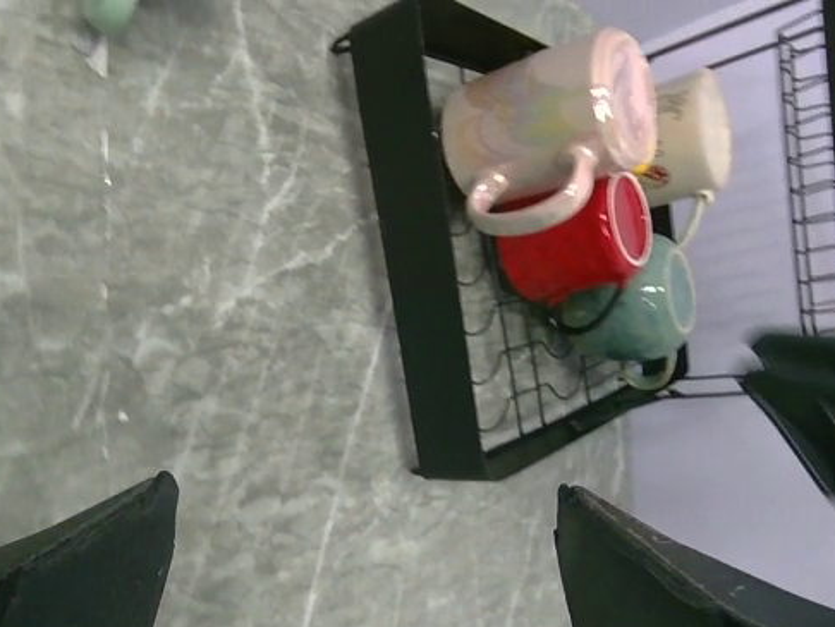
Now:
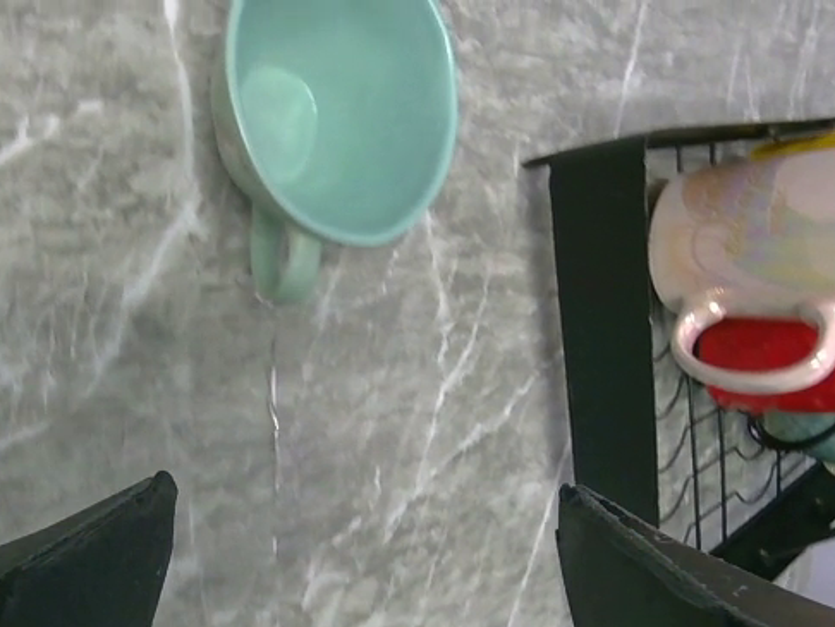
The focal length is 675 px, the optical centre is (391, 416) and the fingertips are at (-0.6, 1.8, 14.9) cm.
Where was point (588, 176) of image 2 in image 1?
[379, 42]
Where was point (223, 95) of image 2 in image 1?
out of view
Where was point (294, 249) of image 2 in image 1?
out of view
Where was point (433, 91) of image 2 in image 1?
out of view
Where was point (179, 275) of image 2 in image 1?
[14, 18]
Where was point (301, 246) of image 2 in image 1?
out of view
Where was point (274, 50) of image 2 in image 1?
out of view
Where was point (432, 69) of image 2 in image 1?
out of view
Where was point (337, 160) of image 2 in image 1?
out of view
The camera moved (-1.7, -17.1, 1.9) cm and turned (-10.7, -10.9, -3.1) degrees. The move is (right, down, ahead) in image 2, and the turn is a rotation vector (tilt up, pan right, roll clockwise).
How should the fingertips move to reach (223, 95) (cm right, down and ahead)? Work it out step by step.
Match in image 1: out of view, so can't triangulate
Depth ~ 19.9 cm
Right of the camera = (x - centre x) * depth / focal length = (223 - 391) * 19.9 / 675 = -5.0 cm
Down from the camera = (y - centre y) * depth / focal length = (95 - 416) * 19.9 / 675 = -9.5 cm
Offset = (right, down, depth) - fingertips = (-5.0, -9.5, 19.9) - (-0.6, 1.8, 14.9) = (-4.4, -11.3, 5.0) cm
Would the fingertips close on that exact spot? no
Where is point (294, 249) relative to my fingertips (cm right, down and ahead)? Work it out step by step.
Match in image 1: out of view, so can't triangulate
Depth ~ 21.5 cm
Right of the camera = (x - centre x) * depth / focal length = (294 - 391) * 21.5 / 675 = -3.1 cm
Down from the camera = (y - centre y) * depth / focal length = (249 - 416) * 21.5 / 675 = -5.3 cm
Offset = (right, down, depth) - fingertips = (-3.1, -5.3, 21.5) - (-0.6, 1.8, 14.9) = (-2.5, -7.1, 6.6) cm
Would the fingertips close on that exact spot? no
